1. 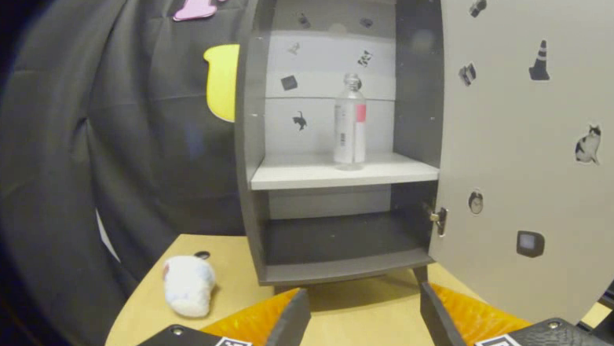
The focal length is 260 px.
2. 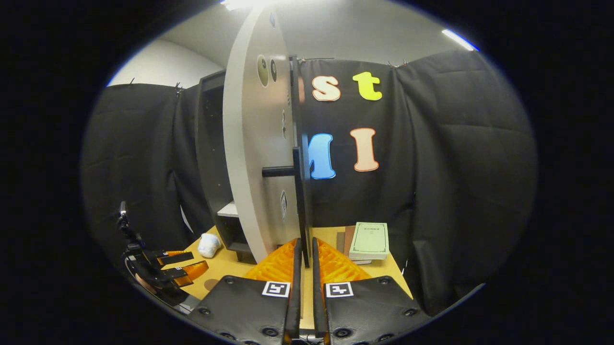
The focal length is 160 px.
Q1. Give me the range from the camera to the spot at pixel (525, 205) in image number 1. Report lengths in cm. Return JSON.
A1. {"value_cm": 10.6}

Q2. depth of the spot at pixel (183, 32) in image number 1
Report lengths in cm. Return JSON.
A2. {"value_cm": 34.4}

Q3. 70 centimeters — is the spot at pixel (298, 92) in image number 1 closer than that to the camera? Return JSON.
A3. {"value": true}

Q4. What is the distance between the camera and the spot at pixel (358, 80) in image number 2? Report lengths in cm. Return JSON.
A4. {"value_cm": 83.0}

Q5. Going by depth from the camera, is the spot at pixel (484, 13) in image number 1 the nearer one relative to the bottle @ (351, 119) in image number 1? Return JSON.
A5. {"value": true}

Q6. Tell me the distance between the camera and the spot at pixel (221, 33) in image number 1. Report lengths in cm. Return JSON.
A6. {"value_cm": 35.1}

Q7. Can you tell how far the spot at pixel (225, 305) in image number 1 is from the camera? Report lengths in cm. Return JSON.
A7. {"value_cm": 24.3}

